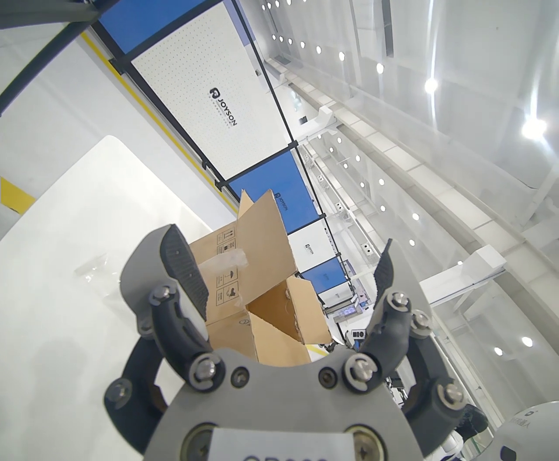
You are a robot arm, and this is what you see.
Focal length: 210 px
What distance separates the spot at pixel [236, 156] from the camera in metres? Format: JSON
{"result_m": 2.6}
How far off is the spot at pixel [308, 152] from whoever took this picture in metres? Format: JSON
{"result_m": 8.1}
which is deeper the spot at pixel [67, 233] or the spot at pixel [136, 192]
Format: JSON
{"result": "spot at pixel [136, 192]"}
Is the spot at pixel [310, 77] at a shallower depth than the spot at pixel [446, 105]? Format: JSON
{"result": false}
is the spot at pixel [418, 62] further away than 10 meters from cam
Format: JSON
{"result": false}
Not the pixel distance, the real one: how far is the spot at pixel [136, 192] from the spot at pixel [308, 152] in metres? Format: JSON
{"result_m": 8.3}
